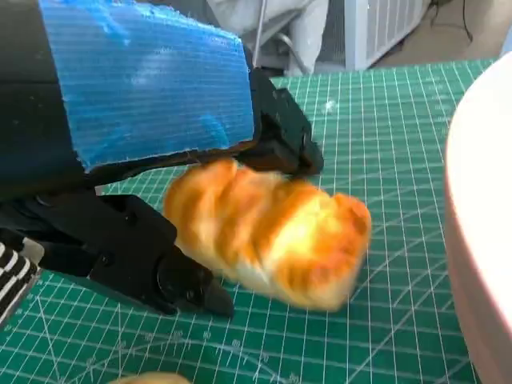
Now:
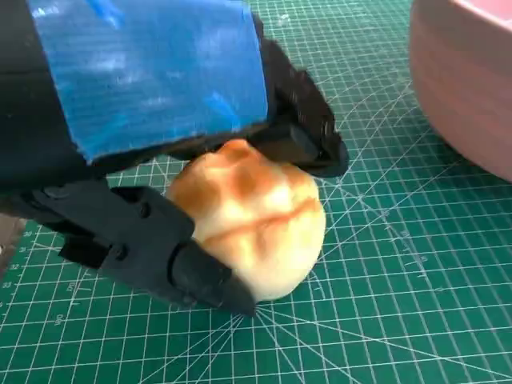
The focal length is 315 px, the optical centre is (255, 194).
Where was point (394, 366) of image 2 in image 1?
out of view
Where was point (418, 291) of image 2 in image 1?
out of view
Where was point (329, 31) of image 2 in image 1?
[386, 123]
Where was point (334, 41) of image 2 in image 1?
[390, 139]
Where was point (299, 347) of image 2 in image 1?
out of view
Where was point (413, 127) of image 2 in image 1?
hidden
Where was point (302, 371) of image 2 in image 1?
out of view
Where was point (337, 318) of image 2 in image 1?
out of view
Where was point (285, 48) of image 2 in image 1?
[321, 148]
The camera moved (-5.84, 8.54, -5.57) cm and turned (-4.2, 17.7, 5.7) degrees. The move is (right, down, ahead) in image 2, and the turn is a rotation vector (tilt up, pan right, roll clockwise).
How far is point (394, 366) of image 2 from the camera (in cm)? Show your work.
In image 1: out of view, so can't triangulate
Depth ≈ 13.5 cm
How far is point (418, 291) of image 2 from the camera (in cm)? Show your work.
In image 1: out of view, so can't triangulate
Depth ≈ 15.5 cm
